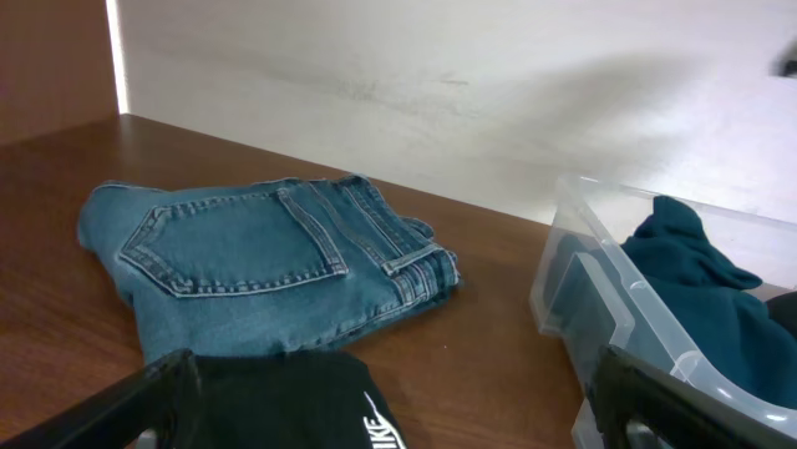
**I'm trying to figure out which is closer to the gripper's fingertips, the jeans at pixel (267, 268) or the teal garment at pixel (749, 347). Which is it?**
jeans

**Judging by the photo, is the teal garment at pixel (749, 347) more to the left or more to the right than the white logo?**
right

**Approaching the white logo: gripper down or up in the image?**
down

